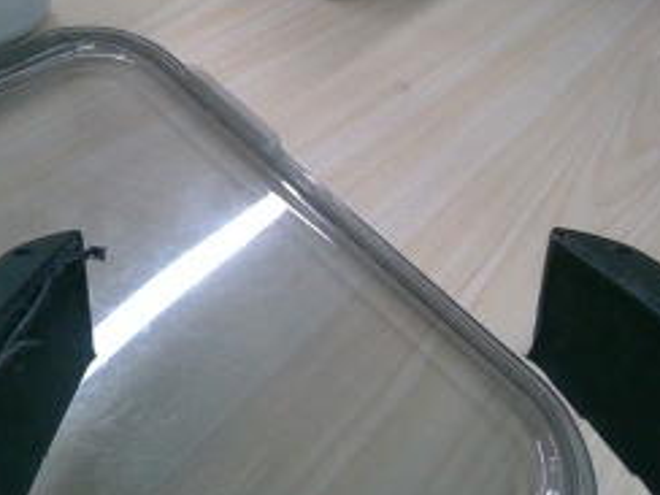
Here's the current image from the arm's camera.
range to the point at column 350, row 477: 14.0 centimetres
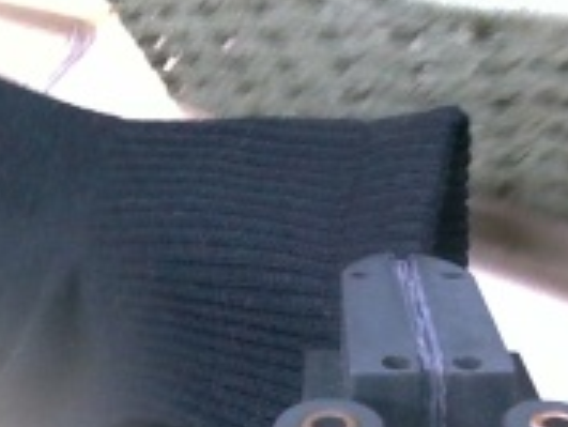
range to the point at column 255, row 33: 23.2 centimetres
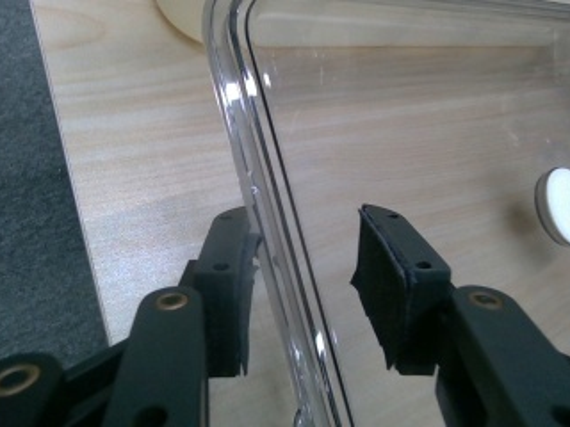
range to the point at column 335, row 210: 14.9 centimetres
